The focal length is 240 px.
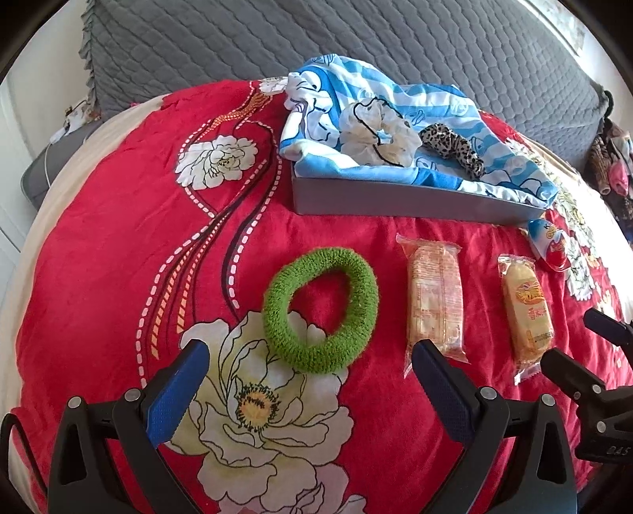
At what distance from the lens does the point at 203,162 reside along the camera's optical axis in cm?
21.1

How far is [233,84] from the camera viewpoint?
336 mm

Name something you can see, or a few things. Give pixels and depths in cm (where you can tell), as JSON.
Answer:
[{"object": "green hair band", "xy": [348, 277]}, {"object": "cream scrunchie", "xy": [376, 135], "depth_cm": 19.4}, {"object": "clear-wrapped cracker pack", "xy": [435, 293]}, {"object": "leopard-print scrunchie", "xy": [451, 146], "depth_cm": 22.9}, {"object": "yellow rice cake packet", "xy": [526, 308]}, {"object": "red flowered bedspread", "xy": [98, 257]}]

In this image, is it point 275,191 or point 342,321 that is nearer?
point 342,321

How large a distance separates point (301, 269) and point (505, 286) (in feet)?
0.546

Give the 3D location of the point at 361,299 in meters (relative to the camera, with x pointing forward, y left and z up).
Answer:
(0.148, -0.030, -0.018)

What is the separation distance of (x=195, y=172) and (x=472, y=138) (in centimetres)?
38.5

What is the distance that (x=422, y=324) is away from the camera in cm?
13.7

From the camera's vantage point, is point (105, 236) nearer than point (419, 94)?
Yes

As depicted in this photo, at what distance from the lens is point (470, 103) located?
25.5 cm

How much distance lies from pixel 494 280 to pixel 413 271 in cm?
9.2

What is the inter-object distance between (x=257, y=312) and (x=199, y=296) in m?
0.041

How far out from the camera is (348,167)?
0.161 m

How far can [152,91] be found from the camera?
37.2 centimetres

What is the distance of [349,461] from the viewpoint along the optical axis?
0.339 ft

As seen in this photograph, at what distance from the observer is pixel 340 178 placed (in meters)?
0.167

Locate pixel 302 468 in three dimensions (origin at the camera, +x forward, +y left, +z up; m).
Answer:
(0.102, 0.006, -0.109)

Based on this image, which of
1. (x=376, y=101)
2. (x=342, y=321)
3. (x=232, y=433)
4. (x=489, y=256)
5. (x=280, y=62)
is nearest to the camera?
(x=232, y=433)
